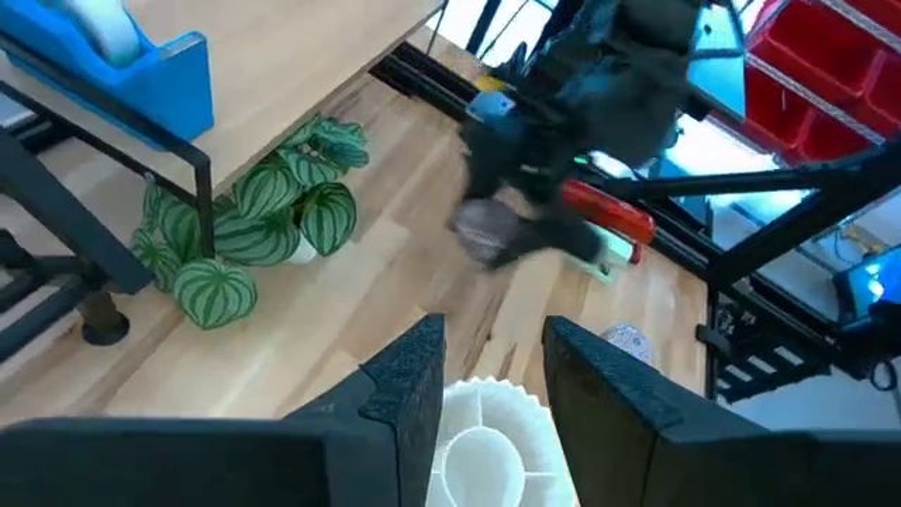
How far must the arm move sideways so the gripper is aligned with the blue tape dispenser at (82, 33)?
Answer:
I need to move sideways to line up with the blue tape dispenser at (82, 33), and the move is 212 millimetres left.
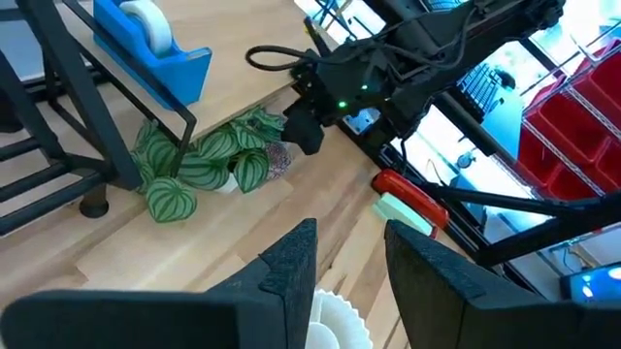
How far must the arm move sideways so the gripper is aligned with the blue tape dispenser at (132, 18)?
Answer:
I need to move sideways to line up with the blue tape dispenser at (132, 18), and the move is 176 millimetres left.
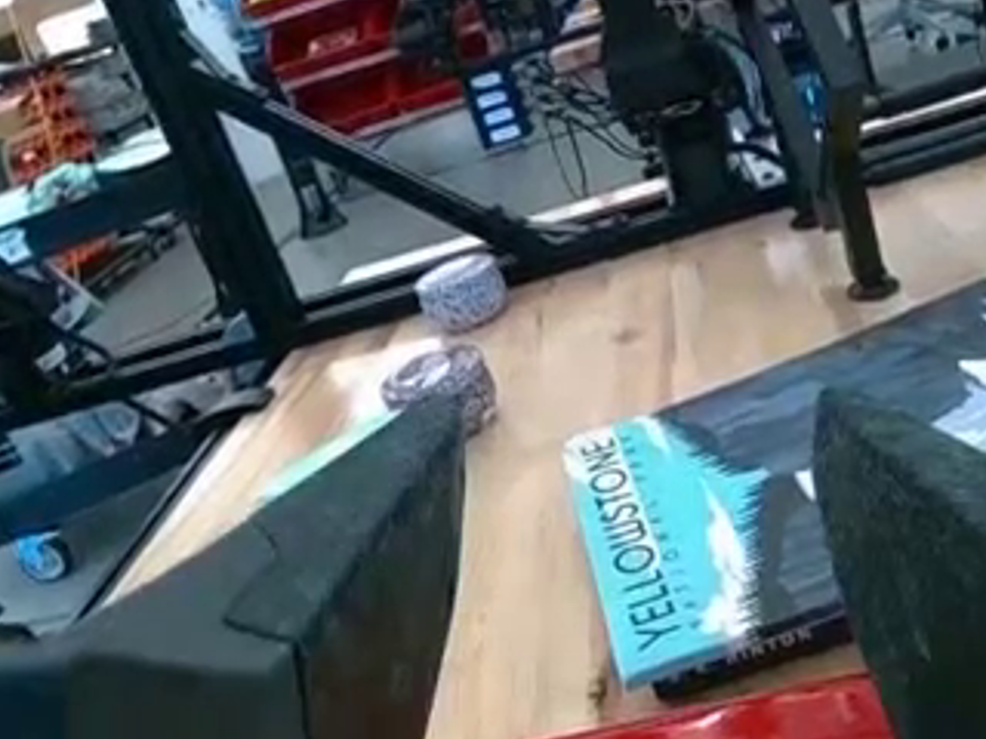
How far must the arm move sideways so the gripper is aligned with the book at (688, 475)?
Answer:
I need to move sideways to line up with the book at (688, 475), and the move is 41 millimetres right.
